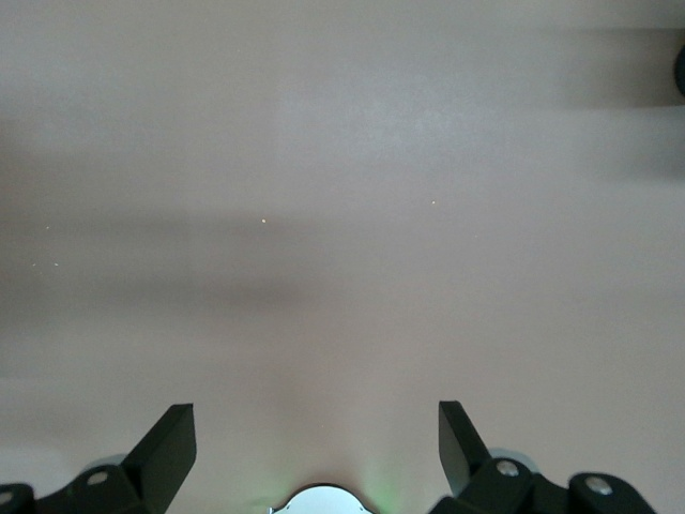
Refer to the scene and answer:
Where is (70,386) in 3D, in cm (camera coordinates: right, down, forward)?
(-44.1, 20.4, 65.8)

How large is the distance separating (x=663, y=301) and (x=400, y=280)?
415 millimetres

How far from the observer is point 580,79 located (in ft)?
1.846

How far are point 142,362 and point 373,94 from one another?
1.754 feet

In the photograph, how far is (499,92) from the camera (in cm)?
56.6

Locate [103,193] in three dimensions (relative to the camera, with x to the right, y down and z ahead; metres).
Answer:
(-0.346, -0.094, 0.588)

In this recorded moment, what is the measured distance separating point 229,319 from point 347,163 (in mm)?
295

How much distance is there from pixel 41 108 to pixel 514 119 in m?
0.651

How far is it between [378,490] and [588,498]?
0.715m

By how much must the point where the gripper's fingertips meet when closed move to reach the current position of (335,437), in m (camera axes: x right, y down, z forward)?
(-0.005, 0.238, 0.524)

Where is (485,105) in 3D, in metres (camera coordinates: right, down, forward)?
(0.194, -0.212, 0.570)

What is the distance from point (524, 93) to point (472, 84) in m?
0.075

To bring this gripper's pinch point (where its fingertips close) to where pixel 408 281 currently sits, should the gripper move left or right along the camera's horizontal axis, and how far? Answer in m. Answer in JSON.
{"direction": "right", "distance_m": 0.106}

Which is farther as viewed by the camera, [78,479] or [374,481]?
[374,481]

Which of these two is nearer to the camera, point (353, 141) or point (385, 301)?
point (353, 141)

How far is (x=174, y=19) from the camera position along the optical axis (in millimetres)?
538

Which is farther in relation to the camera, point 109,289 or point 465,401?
point 465,401

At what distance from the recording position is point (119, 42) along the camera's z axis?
0.543 meters

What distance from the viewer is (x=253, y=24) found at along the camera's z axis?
0.541 metres

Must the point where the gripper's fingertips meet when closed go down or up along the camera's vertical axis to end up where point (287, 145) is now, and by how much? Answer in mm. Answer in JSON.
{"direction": "up", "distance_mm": 218}

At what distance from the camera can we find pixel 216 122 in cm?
56.9

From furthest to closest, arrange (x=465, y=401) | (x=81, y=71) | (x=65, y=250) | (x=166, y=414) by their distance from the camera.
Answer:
(x=465, y=401)
(x=65, y=250)
(x=81, y=71)
(x=166, y=414)

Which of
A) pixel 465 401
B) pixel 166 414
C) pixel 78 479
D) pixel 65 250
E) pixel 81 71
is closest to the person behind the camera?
pixel 78 479

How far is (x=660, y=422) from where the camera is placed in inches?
27.22

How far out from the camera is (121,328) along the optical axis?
2.088ft

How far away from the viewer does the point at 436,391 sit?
0.670 metres

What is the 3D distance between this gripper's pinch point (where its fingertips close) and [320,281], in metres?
0.462
